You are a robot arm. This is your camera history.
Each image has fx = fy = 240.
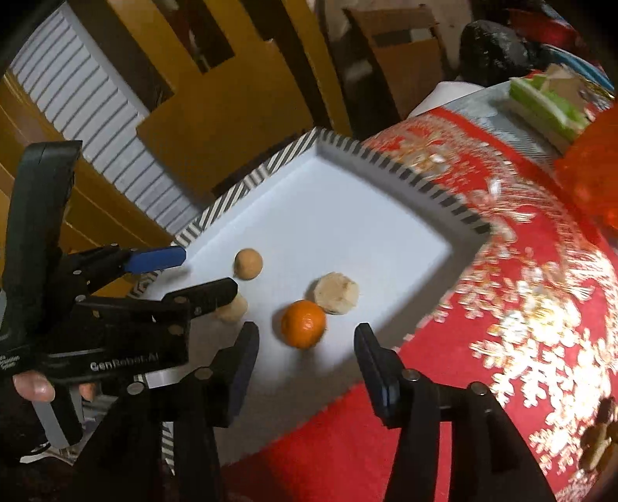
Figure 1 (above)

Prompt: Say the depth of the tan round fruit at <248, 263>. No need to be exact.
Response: 206 mm

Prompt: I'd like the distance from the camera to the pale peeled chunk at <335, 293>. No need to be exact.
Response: 170 mm

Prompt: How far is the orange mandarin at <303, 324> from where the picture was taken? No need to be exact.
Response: 153 mm

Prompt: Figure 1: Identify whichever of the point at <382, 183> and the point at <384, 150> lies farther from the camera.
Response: The point at <384, 150>

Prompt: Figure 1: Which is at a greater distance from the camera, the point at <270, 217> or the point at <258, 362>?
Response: The point at <270, 217>

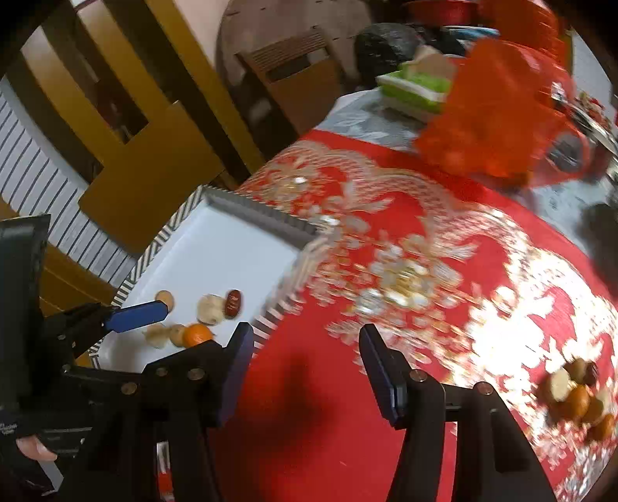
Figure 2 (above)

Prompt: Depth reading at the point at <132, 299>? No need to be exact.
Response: 284 mm

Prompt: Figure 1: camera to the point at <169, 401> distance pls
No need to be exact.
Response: 56 mm

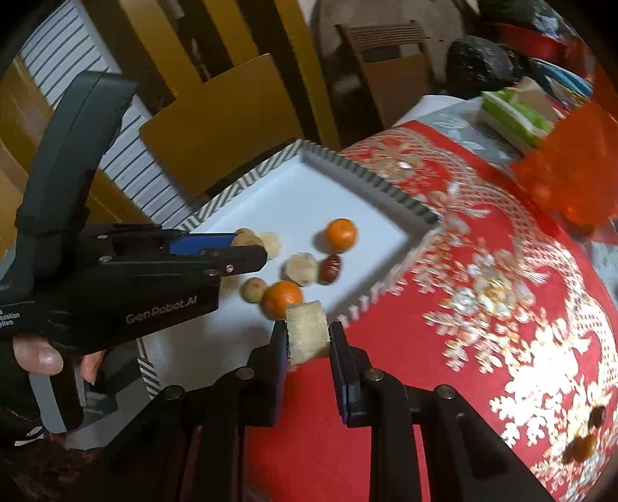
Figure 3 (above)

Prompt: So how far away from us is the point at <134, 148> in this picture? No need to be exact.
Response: 466 mm

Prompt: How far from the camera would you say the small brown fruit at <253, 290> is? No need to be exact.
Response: 219 mm

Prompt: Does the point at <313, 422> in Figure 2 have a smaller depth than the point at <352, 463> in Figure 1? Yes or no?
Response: No

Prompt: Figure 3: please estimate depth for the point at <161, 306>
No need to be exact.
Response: 79 mm

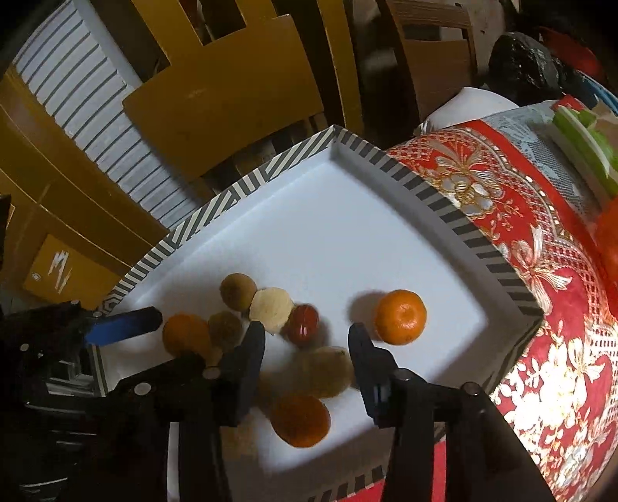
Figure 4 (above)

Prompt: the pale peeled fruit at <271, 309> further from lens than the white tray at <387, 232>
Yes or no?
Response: No

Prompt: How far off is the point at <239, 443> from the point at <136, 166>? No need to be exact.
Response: 601 mm

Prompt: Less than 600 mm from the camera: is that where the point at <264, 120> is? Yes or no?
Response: Yes

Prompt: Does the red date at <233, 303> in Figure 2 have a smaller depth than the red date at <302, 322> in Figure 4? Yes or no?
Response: No

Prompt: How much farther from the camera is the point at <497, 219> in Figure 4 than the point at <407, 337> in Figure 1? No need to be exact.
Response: 34 mm

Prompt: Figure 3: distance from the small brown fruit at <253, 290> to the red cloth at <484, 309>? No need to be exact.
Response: 221 mm

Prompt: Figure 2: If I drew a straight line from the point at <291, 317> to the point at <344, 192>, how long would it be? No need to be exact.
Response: 160 mm

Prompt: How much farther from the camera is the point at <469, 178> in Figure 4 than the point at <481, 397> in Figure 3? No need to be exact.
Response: 50 mm

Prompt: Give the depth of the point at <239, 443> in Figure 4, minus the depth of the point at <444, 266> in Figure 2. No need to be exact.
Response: -75 mm

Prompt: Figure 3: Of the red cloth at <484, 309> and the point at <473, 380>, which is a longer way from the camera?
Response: The red cloth at <484, 309>

